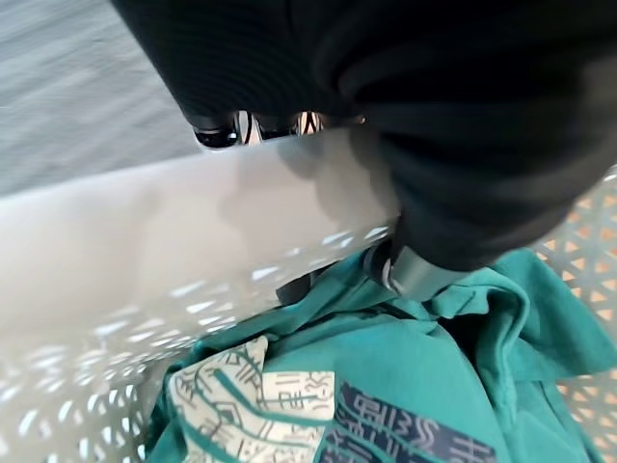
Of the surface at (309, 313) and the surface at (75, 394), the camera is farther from the surface at (309, 313).
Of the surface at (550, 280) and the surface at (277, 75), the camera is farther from the surface at (550, 280).
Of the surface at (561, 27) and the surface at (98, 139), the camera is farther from the surface at (98, 139).
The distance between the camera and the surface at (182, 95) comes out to 70 millimetres.
